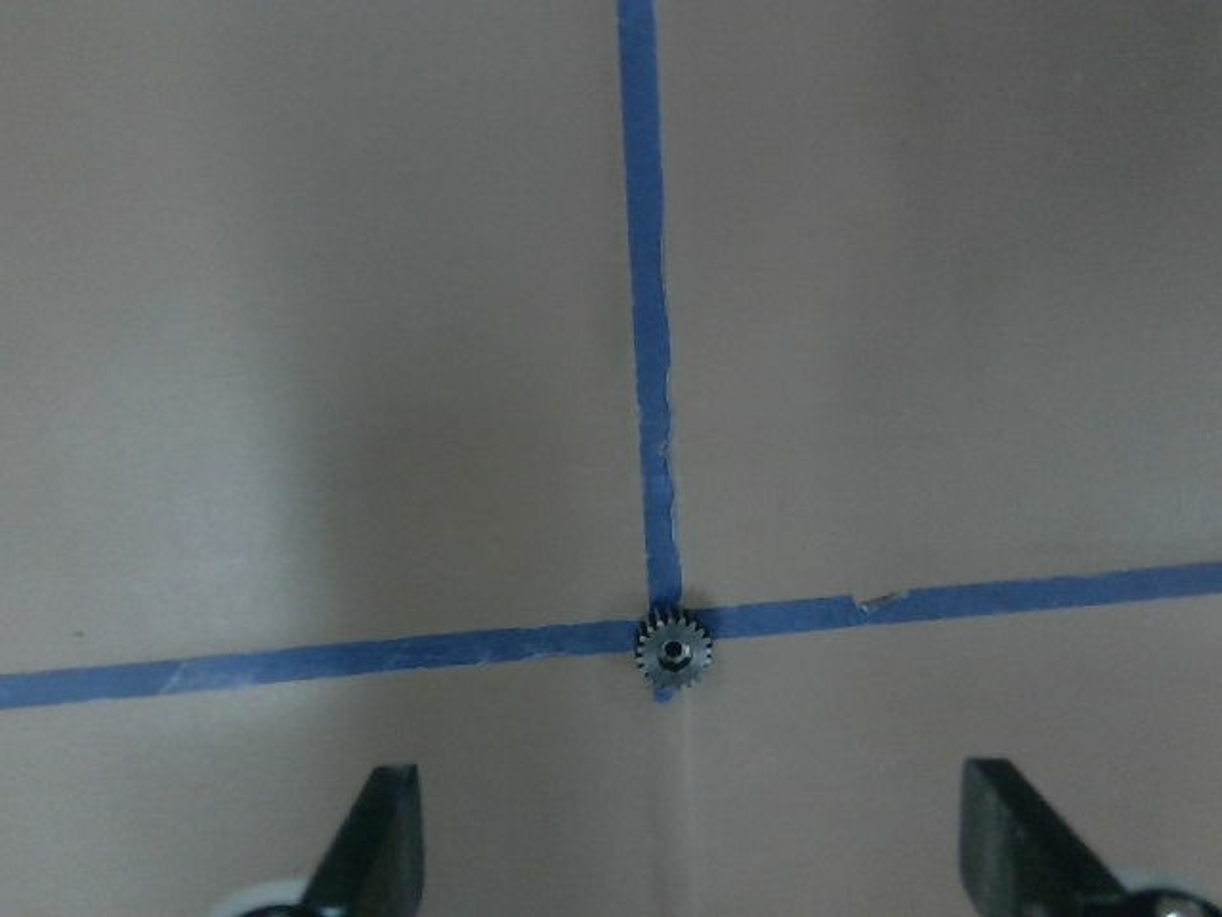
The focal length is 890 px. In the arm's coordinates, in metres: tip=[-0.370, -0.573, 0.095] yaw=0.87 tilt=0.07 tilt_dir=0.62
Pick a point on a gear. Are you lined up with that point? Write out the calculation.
Gear: at (673, 640)
Spot straight below the gripper: (641, 621)
Gap right in the image ≈ 0.009 m
Gap up in the image ≈ -0.006 m
Image right, in the arm's axes = (cos(yaw), sin(yaw)) = (cos(0.87), sin(0.87)) = (0.645, 0.764)
Image up, in the arm's axes = (-sin(yaw), cos(yaw)) = (-0.764, 0.645)
Move = gap right × image right + gap up × image up = 0.009 × (0.645, 0.764) + (-0.006) × (-0.764, 0.645) = (0.010, 0.003) m
New position = tip + move = (-0.370, -0.573) + (0.010, 0.003) = (-0.360, -0.570) m
Length of the move = √(0.010² + 0.003²) = 0.010 m
Lined up (within 0.02 m)? 0.010 < 0.02, so yes
